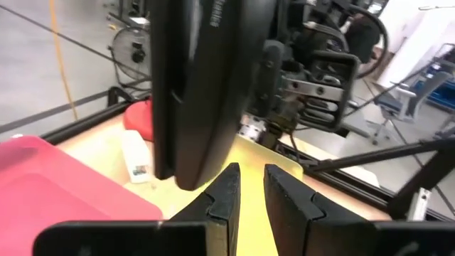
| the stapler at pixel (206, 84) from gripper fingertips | 0.048 meters |
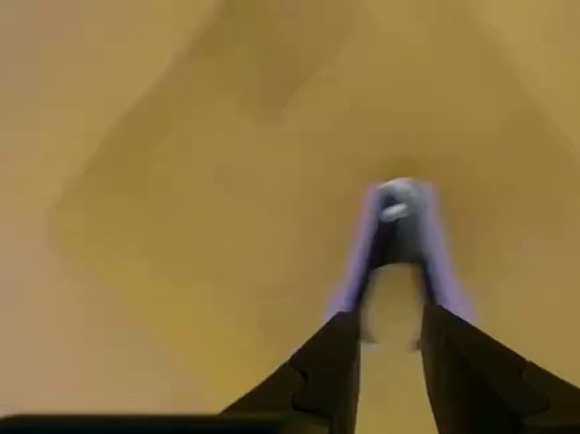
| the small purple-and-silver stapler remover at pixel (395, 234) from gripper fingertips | 0.049 meters |
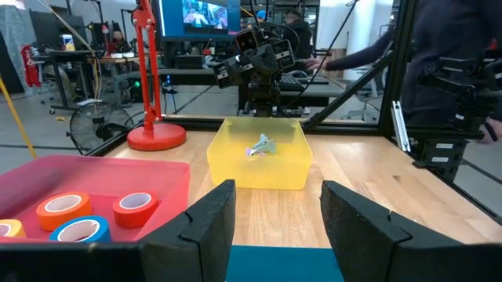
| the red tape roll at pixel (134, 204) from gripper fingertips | 0.333 meters |
